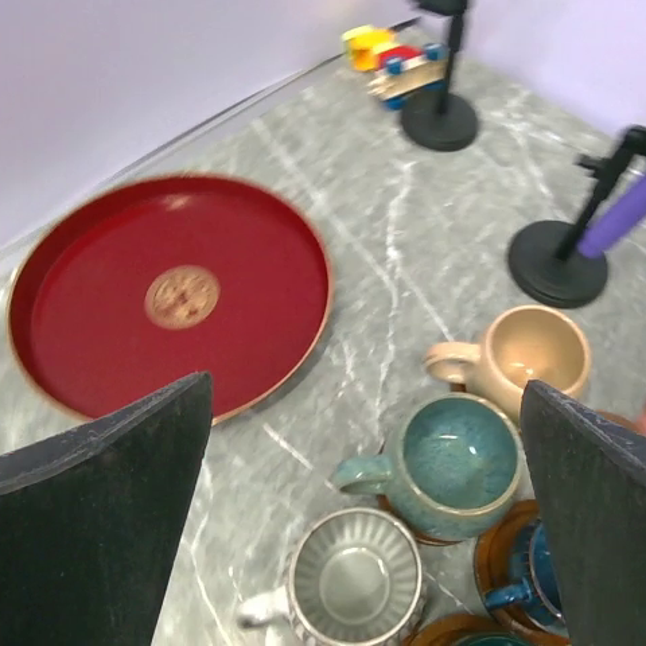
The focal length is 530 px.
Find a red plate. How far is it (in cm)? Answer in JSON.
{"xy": [175, 276], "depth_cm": 54.1}
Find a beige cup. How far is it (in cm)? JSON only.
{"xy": [533, 342], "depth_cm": 48.6}
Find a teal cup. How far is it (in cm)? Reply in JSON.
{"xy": [447, 467], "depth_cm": 44.8}
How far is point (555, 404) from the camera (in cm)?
12.0
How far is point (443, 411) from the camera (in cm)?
42.2
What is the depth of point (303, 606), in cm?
34.1
